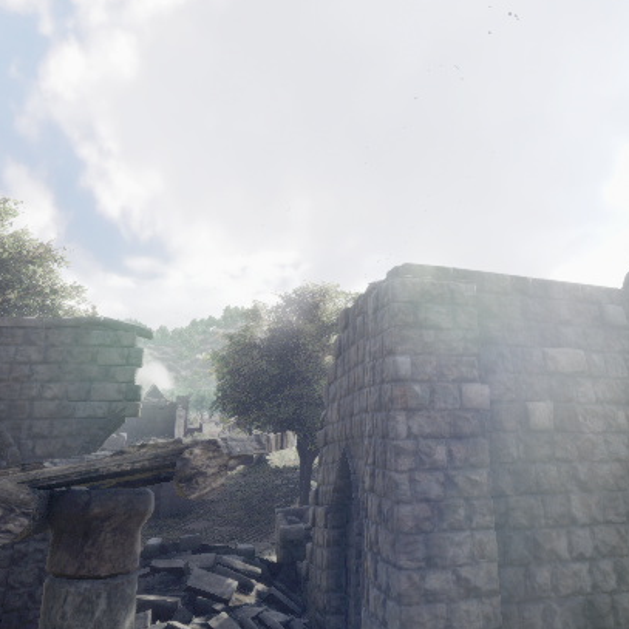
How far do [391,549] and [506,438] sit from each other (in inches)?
86.9

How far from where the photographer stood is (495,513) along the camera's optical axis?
6.62 m

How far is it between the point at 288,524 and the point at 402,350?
1098 centimetres

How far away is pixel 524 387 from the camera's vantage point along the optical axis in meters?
7.22

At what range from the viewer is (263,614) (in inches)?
425

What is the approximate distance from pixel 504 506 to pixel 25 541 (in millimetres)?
10007

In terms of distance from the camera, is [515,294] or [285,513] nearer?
[515,294]

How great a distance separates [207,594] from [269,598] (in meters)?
1.46

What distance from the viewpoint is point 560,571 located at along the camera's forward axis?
658 cm

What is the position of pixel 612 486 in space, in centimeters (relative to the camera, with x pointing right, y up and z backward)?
(441, -252, -709)

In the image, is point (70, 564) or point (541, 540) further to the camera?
point (541, 540)

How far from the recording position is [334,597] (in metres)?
10.1

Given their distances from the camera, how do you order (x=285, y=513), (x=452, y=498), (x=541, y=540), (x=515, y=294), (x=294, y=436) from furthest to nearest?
(x=285, y=513) > (x=515, y=294) > (x=541, y=540) > (x=452, y=498) > (x=294, y=436)

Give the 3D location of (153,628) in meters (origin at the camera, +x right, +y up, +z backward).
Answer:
(-3.10, -6.19, -10.79)

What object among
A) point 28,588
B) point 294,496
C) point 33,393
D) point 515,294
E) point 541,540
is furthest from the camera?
point 294,496

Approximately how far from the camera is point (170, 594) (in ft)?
39.8

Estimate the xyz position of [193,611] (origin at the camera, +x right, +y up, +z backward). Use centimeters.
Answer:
(-251, -636, -1160)

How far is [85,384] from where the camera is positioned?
12.5 meters

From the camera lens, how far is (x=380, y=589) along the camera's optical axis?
6.42 metres

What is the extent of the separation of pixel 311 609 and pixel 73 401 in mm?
7289

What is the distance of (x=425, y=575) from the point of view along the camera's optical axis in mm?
5973

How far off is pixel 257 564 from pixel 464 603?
30.6 ft

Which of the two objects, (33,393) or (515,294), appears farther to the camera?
(33,393)
